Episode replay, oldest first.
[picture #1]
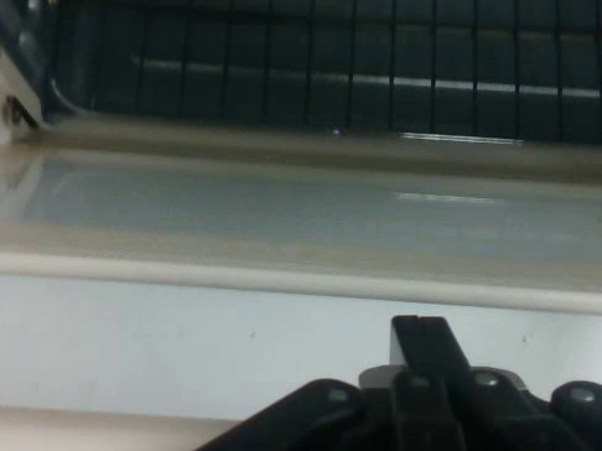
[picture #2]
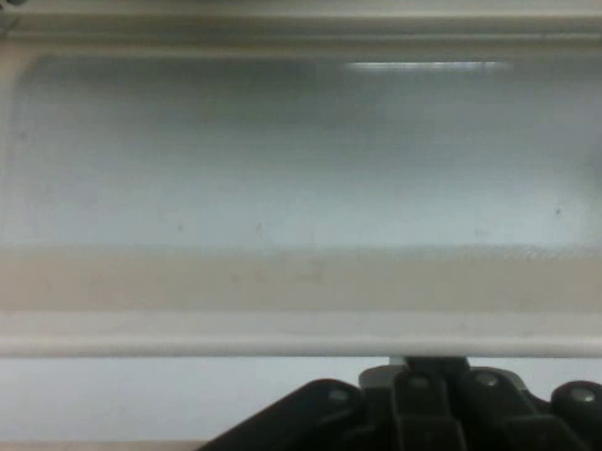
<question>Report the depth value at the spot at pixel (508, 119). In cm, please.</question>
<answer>Roughly 39.0 cm from the viewpoint.</answer>
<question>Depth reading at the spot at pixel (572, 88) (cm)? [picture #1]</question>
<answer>44.7 cm or so.</answer>
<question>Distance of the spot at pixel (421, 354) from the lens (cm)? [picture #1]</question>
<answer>15.2 cm, roughly.</answer>
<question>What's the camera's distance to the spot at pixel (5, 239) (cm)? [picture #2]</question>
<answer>Looks like 37.5 cm.</answer>
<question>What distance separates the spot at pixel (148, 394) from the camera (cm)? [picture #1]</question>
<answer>The spot at pixel (148, 394) sits about 40.3 cm away.</answer>
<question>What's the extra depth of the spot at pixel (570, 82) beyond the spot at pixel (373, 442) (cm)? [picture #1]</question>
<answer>The gap is 31.9 cm.</answer>
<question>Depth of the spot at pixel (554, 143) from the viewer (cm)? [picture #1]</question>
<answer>43.4 cm or so.</answer>
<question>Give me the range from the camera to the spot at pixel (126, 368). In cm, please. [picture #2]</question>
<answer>It's 36.2 cm away.</answer>
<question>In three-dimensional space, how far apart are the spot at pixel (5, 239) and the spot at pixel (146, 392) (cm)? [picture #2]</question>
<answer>Around 10.5 cm, point to point.</answer>
